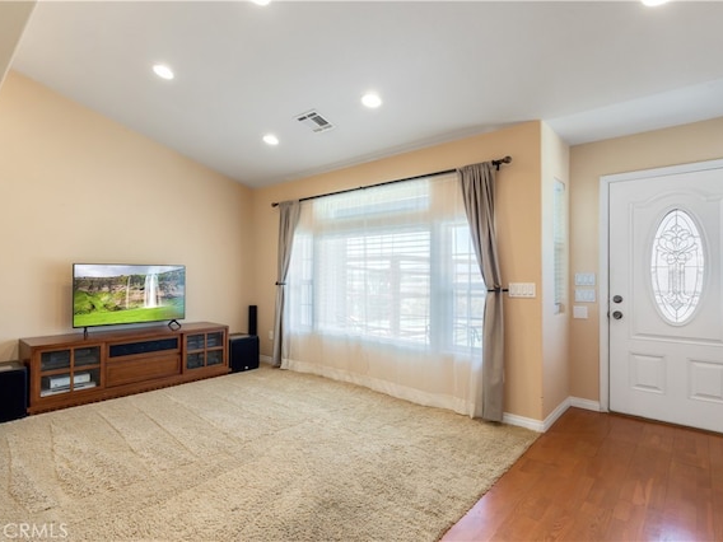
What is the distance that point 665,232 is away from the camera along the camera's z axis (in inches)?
131

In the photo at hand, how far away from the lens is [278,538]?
1.75 meters

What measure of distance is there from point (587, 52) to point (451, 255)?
178 cm

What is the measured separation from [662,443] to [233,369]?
4.38 metres

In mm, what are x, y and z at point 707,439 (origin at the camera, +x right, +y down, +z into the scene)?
(2678, 1309, 2981)

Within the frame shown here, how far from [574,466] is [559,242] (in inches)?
77.8

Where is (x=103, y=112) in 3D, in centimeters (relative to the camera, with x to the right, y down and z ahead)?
(-294, -180, 416)

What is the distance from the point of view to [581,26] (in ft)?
7.35

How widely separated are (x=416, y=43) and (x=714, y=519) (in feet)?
10.6

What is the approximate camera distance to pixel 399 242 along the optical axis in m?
3.95

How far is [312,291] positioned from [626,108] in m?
3.60

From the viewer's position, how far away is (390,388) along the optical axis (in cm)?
397

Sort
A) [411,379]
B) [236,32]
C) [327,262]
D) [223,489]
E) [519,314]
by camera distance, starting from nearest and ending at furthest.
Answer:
[223,489] → [236,32] → [519,314] → [411,379] → [327,262]

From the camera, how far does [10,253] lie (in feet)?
11.8

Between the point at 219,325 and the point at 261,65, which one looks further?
the point at 219,325

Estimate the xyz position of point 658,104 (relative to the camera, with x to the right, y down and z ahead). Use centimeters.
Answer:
(227, -127, 293)

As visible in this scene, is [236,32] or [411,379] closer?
[236,32]

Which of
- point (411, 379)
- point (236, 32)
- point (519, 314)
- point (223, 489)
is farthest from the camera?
point (411, 379)

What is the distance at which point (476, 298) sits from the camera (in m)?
3.41

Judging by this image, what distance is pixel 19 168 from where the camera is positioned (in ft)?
12.0

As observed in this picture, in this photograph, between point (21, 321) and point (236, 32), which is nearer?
point (236, 32)

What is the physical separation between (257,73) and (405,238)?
2.03m

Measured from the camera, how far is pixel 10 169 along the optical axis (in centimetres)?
361
